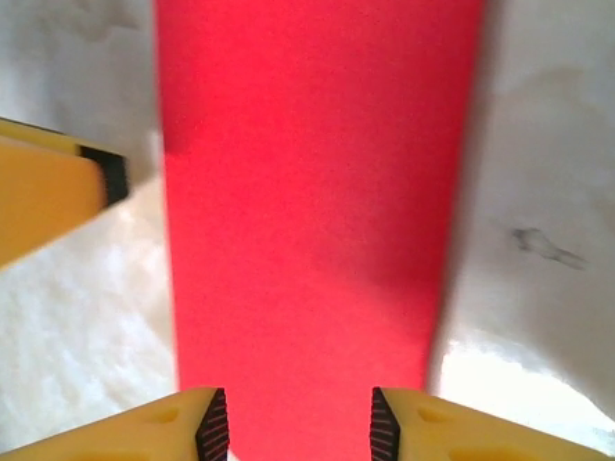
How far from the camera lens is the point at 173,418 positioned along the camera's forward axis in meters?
0.079

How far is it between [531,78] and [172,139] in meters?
0.110

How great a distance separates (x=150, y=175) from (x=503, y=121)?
12.2 cm

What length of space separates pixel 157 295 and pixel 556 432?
0.136 metres

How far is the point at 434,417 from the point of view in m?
0.080

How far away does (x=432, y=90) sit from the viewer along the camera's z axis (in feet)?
0.351

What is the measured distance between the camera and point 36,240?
12.8cm

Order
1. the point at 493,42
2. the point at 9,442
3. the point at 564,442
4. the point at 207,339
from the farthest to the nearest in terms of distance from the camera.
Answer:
1. the point at 9,442
2. the point at 207,339
3. the point at 493,42
4. the point at 564,442

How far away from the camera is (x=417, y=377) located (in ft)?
0.405

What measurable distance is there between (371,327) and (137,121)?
108 mm

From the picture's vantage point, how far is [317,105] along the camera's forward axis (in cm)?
12.7

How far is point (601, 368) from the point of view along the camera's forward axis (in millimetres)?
96

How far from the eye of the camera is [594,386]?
9.7 centimetres

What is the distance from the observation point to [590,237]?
9.3cm

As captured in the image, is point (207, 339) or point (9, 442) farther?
point (9, 442)

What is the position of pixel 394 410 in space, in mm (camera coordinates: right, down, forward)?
(13, 26, 81)

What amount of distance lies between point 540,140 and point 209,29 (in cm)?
9.4

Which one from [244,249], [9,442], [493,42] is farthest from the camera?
[9,442]

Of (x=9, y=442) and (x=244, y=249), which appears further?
(x=9, y=442)

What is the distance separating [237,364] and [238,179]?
0.058 metres

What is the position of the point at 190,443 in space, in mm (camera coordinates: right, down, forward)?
(-16, 29, 75)

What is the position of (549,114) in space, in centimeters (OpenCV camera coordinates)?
(4.2, -2.0, 9.4)

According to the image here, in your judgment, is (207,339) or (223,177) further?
(207,339)
